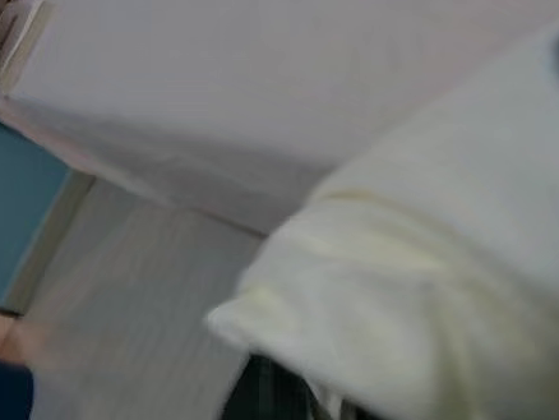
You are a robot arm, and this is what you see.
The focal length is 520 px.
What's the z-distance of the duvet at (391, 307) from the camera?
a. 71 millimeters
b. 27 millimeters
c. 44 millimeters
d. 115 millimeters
a
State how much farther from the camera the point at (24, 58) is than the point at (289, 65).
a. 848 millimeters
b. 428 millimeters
b
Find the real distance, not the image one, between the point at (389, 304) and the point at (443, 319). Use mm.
7 millimeters
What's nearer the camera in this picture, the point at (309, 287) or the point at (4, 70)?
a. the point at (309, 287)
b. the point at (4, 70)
a
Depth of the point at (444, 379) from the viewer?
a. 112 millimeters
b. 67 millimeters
b
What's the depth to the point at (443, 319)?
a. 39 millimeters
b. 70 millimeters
b
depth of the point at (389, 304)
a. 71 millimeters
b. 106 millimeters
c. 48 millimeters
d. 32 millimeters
a
